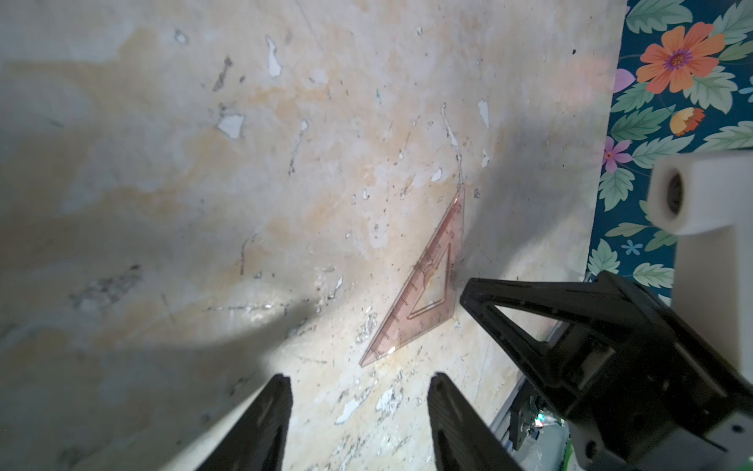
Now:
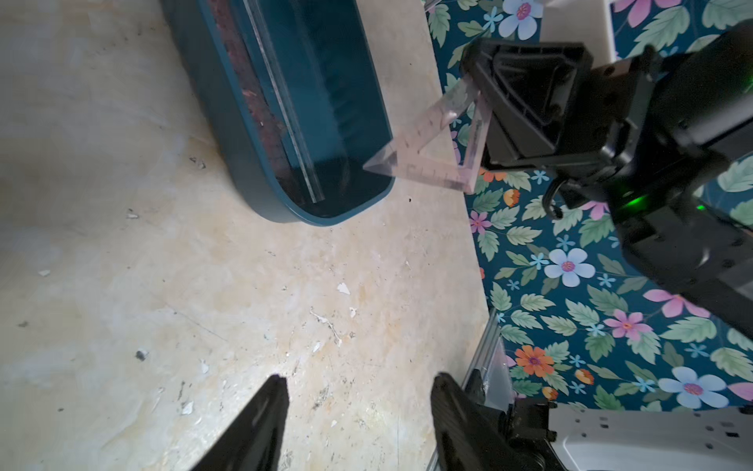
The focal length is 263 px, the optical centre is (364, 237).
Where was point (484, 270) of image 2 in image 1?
[595, 222]
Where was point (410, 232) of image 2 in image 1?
[559, 102]
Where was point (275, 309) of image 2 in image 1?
[400, 56]
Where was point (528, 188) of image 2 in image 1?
[730, 107]
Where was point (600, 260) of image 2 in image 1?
out of view
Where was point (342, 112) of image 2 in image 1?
out of view
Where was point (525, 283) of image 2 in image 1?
[652, 249]
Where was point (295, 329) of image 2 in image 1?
[419, 122]
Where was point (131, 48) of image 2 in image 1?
out of view
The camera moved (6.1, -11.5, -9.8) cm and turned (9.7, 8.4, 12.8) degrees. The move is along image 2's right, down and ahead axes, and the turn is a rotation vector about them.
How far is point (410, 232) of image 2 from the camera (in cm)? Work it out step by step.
Match in image 1: (559, 102)
Lens distortion: small, but non-square pixels can throw off triangulation
Depth: about 42.8 cm
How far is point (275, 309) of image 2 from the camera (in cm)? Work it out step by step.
Match in image 1: (400, 56)
Lens distortion: small, but non-square pixels can throw off triangulation
Depth: about 23.1 cm
